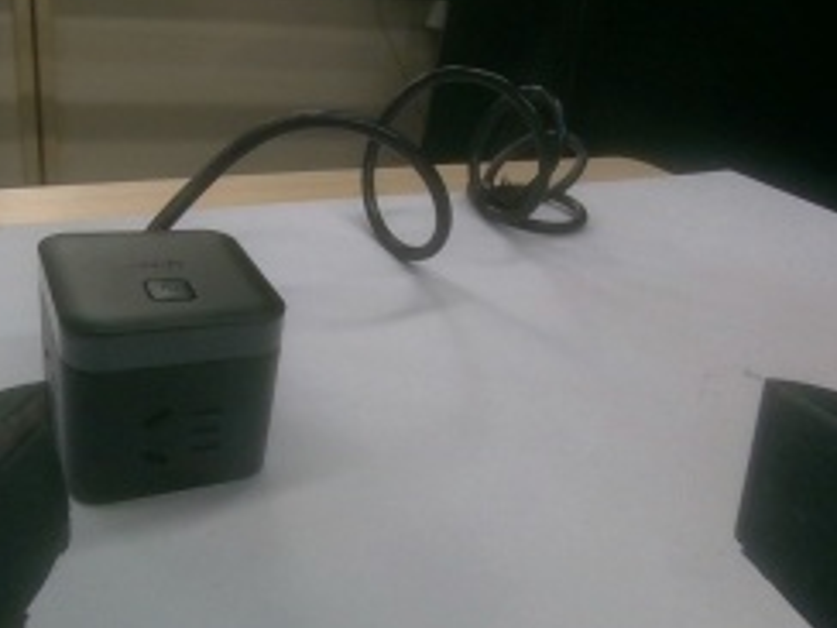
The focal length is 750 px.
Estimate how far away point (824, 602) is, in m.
0.074
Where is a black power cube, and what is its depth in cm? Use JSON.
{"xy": [159, 303], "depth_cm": 19.4}
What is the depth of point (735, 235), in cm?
49.7
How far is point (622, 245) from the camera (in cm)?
44.8
